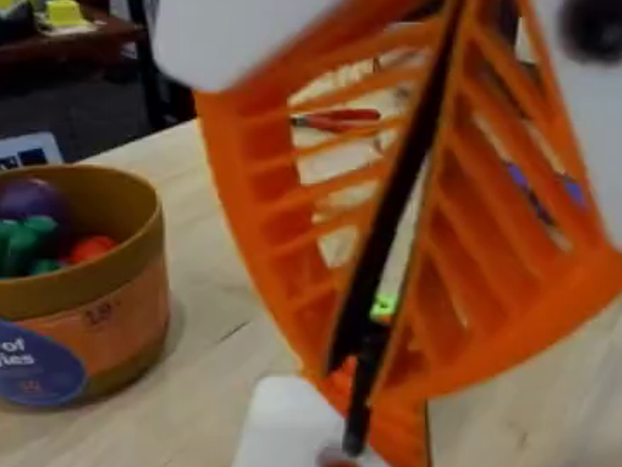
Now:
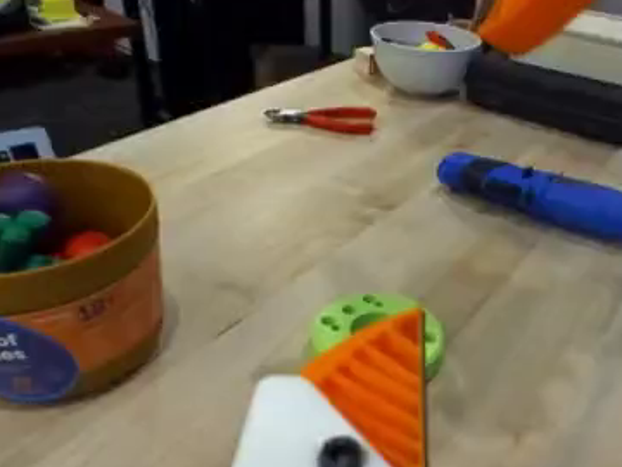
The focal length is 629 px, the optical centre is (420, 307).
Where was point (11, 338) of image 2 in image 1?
[19, 342]
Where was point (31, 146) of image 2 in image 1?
[39, 151]
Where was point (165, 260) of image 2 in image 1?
[170, 264]
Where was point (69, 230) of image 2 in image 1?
[76, 235]
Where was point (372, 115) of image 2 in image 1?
[376, 116]
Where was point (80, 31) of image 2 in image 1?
[86, 37]
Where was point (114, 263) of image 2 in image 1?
[120, 267]
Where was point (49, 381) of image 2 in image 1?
[57, 385]
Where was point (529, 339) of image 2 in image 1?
hidden
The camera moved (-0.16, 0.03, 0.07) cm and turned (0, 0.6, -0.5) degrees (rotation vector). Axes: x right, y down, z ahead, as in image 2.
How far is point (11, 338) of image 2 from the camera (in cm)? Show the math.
In image 1: (19, 342)
Lens distortion: small
Without the rotation = (19, 342) rotated by (0, -0.6, 0.5) degrees = (9, 339)
Parallax in x = 9 - 11 = -2 px, too small to triangulate
Estimated depth ≈ 32.9 cm
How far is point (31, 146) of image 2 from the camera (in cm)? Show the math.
In image 1: (39, 151)
Lens distortion: small
Without the rotation = (39, 151) rotated by (0, -0.6, 0.5) degrees = (31, 147)
Parallax in y = 147 - 146 = 1 px, too small to triangulate
Estimated depth ≈ 142.1 cm
